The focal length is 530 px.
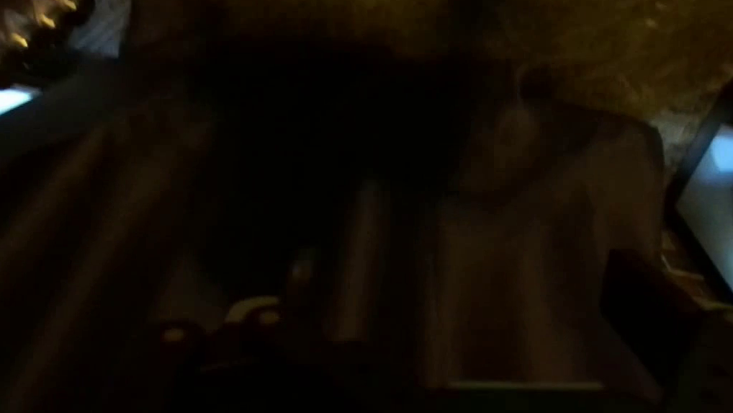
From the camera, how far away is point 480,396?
0.09 m

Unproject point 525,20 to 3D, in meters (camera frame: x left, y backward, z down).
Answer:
(-0.200, -0.670, -0.234)

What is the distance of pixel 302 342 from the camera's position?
0.10m

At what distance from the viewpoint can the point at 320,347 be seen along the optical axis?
98 millimetres

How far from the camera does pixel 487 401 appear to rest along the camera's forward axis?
0.09 meters

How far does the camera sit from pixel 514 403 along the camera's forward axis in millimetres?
92

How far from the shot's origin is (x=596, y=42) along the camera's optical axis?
685mm

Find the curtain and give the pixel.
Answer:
(507,274)

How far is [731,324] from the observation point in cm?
11.5

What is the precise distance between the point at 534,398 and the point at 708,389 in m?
0.03

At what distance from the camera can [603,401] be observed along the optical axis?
0.305ft

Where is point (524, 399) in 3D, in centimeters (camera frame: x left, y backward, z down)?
(-2.8, -9.3, 3.4)
